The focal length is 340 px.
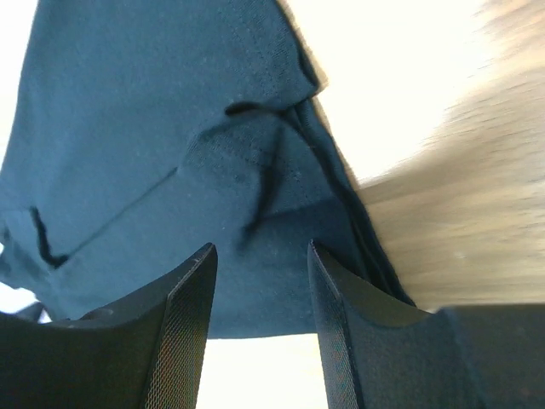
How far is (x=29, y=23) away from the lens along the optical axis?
23.5cm

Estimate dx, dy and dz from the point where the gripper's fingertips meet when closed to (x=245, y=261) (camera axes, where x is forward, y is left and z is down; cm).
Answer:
(2.8, 0.9, 0.9)

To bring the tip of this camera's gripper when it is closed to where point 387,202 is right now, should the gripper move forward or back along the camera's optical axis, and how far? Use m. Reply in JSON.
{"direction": "back", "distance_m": 0.029}

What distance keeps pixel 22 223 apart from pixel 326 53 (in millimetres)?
399

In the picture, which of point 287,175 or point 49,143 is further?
point 49,143

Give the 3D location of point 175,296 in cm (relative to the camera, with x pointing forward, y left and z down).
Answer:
(9.0, 2.7, 2.4)

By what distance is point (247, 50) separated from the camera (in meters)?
0.130

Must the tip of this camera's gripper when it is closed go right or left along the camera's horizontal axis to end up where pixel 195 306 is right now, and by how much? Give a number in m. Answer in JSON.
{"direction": "left", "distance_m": 0.020}

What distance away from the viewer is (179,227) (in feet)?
0.668

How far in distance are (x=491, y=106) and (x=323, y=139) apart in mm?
54

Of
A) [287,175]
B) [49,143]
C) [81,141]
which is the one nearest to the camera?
[287,175]

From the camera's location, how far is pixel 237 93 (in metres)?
0.141

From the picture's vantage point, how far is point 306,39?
0.116m

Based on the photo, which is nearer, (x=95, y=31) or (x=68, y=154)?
(x=95, y=31)

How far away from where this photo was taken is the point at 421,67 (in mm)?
97

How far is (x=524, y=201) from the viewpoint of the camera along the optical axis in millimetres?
94

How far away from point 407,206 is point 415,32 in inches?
2.14

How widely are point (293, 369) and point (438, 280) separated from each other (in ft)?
0.380

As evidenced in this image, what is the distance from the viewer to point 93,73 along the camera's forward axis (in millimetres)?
192

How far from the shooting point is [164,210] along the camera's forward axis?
0.673ft

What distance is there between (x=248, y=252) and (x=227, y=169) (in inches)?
1.78

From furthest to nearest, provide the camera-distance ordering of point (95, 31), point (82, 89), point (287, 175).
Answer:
point (82, 89) > point (95, 31) > point (287, 175)

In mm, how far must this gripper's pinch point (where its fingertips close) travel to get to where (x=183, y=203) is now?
65

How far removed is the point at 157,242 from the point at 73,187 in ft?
0.325

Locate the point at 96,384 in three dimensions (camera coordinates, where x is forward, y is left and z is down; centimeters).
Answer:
(5.7, 3.1, 3.1)

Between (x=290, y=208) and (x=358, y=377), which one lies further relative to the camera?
(x=290, y=208)

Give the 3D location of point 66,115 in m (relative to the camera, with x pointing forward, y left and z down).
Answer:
(0.227, 0.143, -0.062)
